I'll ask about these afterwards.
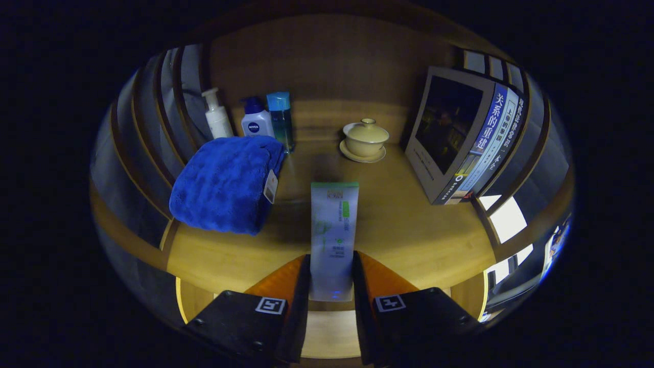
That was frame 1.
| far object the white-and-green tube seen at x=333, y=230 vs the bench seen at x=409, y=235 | the bench |
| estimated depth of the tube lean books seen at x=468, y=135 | 15cm |
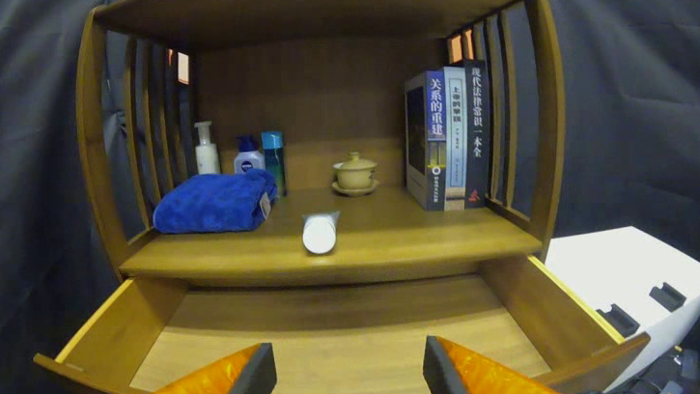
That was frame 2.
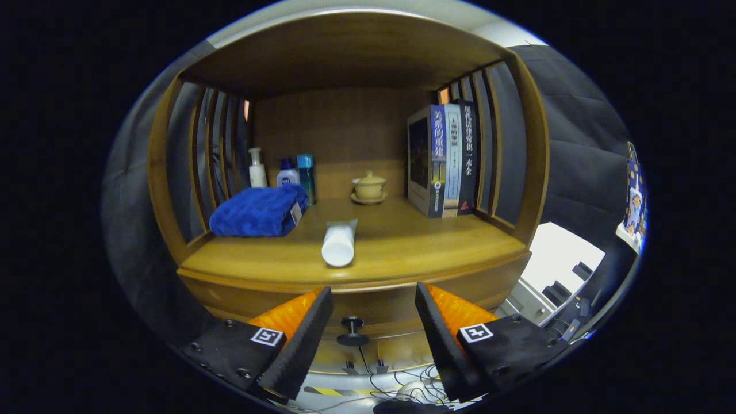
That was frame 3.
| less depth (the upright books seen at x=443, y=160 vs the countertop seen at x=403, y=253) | the countertop |
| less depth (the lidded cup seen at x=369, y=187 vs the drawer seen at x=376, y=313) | the drawer |
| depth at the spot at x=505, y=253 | 22cm |
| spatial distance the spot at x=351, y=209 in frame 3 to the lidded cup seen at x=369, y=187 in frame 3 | 7cm |
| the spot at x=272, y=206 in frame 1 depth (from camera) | 24cm |
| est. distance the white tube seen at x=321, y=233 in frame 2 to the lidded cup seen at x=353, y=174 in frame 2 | 26cm |
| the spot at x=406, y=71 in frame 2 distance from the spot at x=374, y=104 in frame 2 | 11cm |
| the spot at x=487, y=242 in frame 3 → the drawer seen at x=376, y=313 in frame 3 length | 20cm |
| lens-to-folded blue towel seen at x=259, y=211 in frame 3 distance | 29cm |
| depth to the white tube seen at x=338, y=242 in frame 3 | 21cm |
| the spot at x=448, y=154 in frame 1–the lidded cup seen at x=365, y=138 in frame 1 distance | 14cm |
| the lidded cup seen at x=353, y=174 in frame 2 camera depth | 59cm |
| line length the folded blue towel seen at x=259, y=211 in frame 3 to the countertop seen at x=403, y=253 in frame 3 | 25cm |
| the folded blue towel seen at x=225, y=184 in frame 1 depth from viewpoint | 20cm |
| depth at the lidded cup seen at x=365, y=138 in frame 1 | 27cm |
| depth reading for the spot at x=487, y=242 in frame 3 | 25cm |
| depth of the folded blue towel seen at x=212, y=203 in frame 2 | 44cm |
